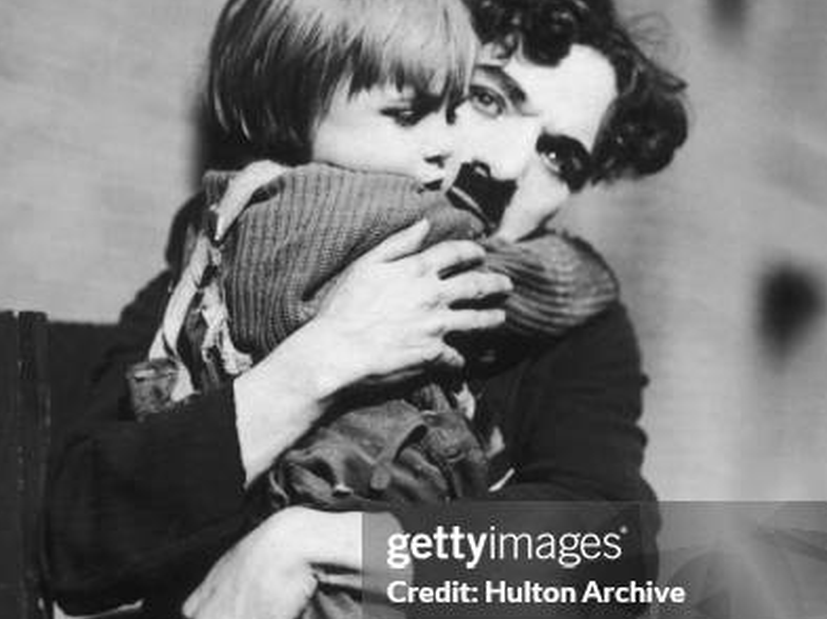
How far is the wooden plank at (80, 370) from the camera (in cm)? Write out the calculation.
Opposite edges: (57, 321), (57, 436)
Actual size: about 20.4 cm
Size in pixels = 436 - 321 = 115 px
Focal length: about 1270 px
Distance from the camera = focal length * actual size / size in pixels = 1270 * 20.4 / 115 = 225.3 cm
